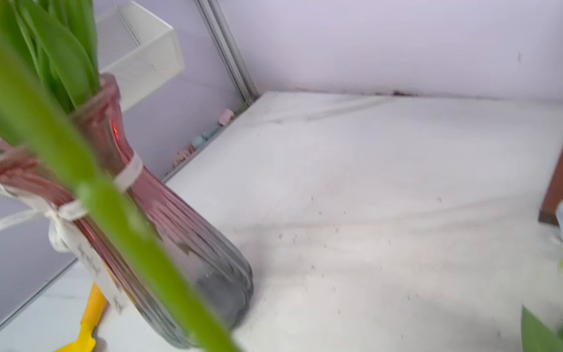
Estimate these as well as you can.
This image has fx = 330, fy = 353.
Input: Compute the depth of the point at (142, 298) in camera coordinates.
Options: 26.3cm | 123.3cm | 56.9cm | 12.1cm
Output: 26.3cm
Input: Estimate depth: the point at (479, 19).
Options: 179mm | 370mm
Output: 370mm
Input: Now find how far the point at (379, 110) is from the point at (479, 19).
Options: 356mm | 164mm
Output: 164mm
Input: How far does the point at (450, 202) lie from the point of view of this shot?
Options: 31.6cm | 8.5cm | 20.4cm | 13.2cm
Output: 31.6cm
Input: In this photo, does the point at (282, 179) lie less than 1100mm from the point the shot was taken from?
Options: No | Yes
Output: Yes
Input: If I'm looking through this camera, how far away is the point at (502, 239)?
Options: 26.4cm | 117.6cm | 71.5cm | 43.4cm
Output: 26.4cm
